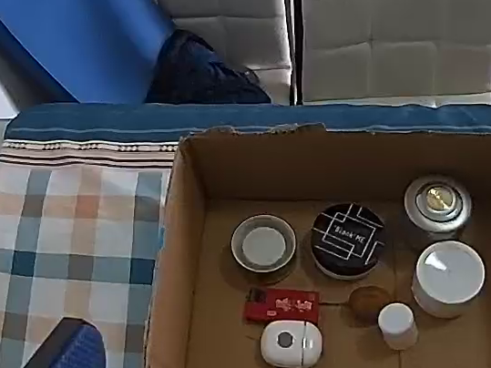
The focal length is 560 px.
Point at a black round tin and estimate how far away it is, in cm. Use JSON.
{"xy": [350, 239], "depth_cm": 54.8}
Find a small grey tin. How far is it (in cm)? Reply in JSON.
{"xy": [265, 241], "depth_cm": 54.5}
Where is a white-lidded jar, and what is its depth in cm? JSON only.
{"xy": [450, 278], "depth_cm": 50.9}
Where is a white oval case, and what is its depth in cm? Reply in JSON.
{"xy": [292, 343], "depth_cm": 48.6}
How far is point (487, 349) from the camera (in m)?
0.504
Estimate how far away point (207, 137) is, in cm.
52.2
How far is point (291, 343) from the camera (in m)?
0.486
